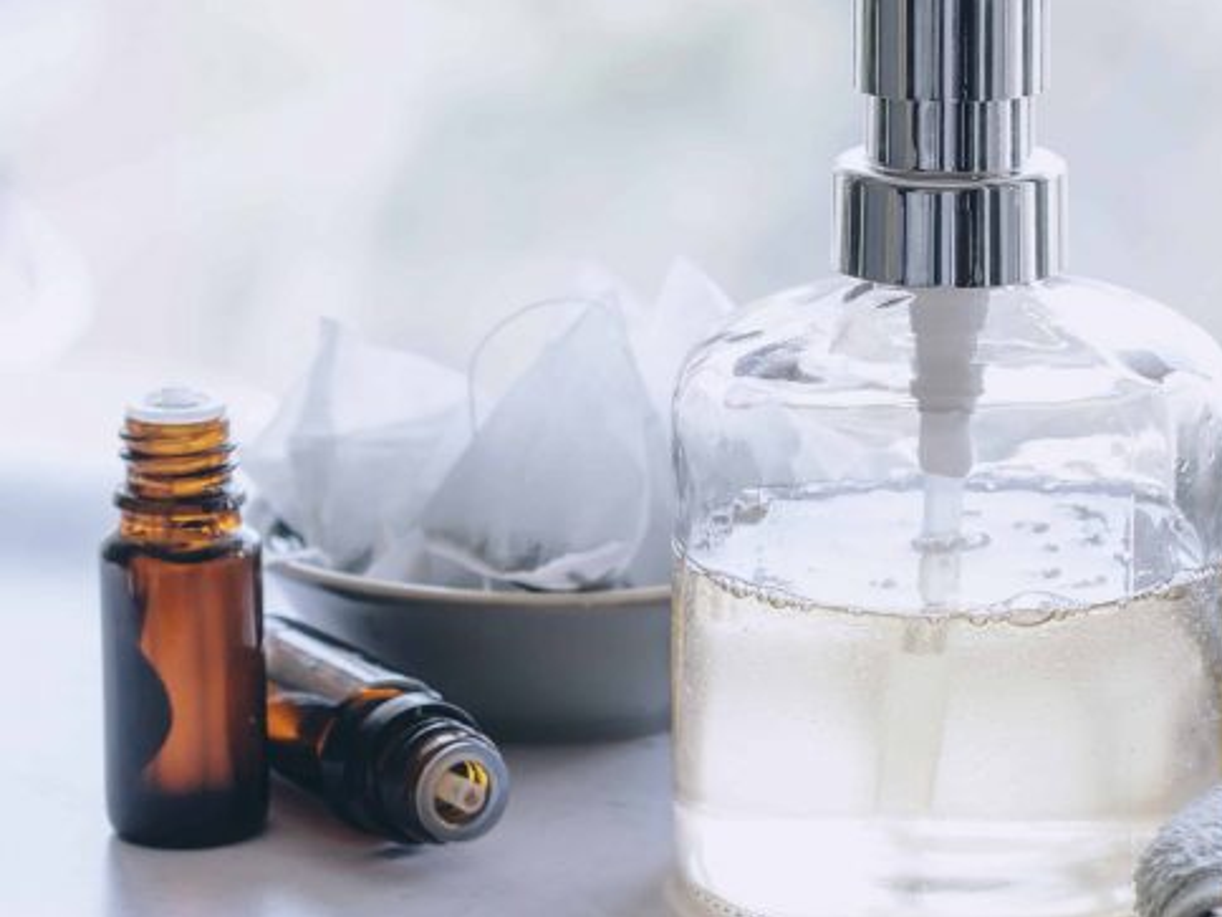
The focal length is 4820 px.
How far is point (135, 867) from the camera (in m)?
0.717
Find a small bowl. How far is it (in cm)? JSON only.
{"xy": [503, 647], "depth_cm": 74.5}
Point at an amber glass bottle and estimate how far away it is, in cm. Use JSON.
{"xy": [185, 632], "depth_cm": 71.1}
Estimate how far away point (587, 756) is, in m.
0.762
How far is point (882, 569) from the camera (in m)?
0.683
